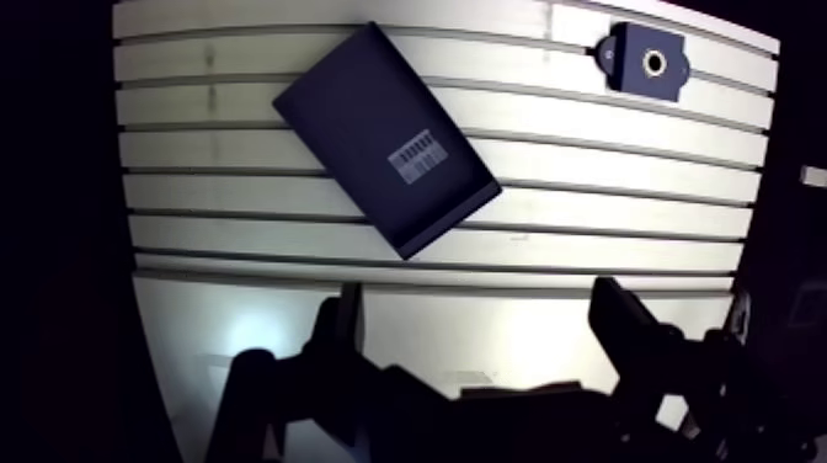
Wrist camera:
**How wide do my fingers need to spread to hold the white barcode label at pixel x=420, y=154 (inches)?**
about 1.9 inches

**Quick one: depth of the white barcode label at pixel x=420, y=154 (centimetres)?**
about 47.2 centimetres

